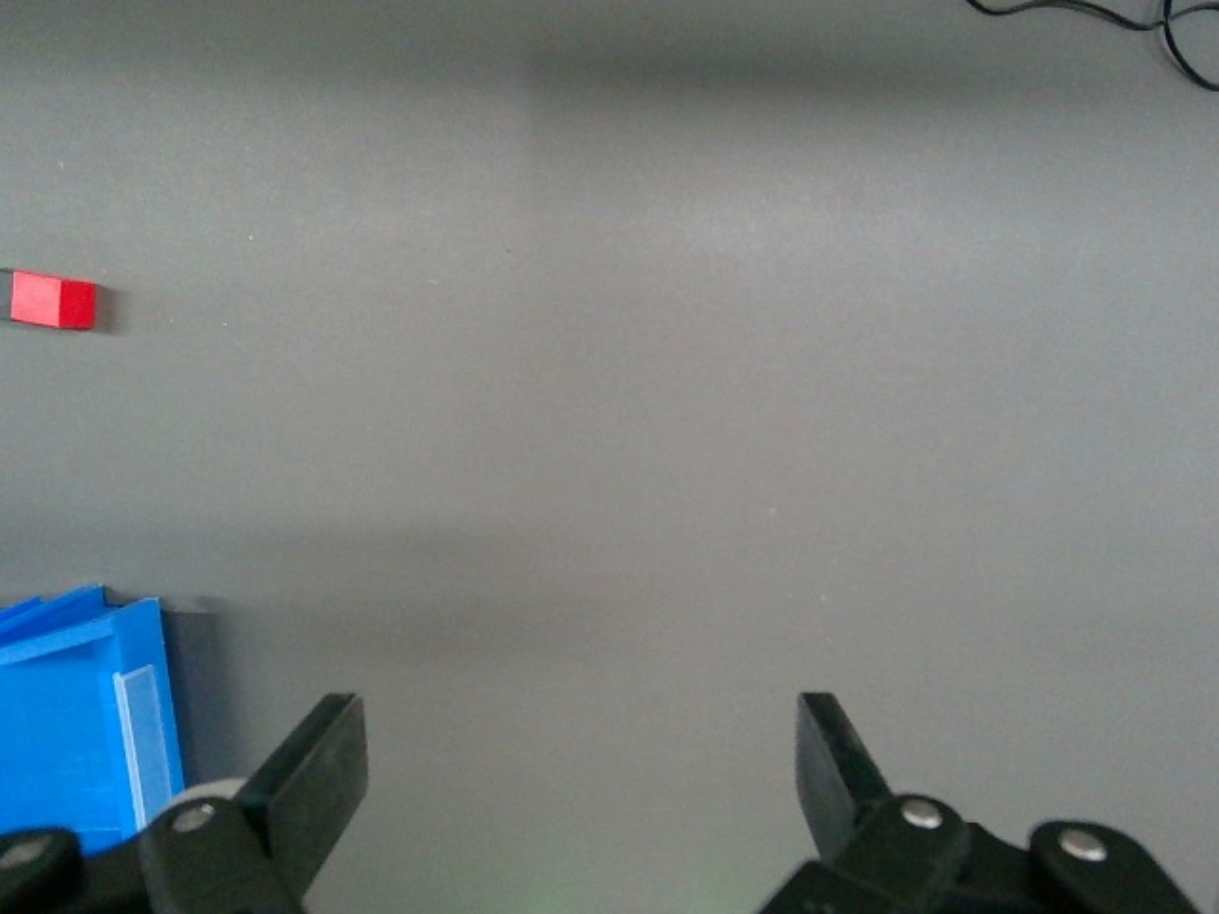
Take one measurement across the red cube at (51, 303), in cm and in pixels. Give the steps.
Physical size ≈ 3.6 cm
Edges: (48, 326), (56, 277)
Size in pixels = sqrt((56 - 48)^2 + (326 - 277)^2) = 50 px
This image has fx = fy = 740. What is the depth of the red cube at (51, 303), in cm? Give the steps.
Distance from the camera = focal length * physical size / size in pixels = 740 * 3.6 / 50 = 53.3 cm
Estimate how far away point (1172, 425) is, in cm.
57.6
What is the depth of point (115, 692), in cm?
55.0
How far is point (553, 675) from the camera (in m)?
0.619
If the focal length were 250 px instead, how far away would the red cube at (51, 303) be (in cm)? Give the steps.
Distance from the camera = focal length * physical size / size in pixels = 250 * 3.6 / 50 = 18.0 cm
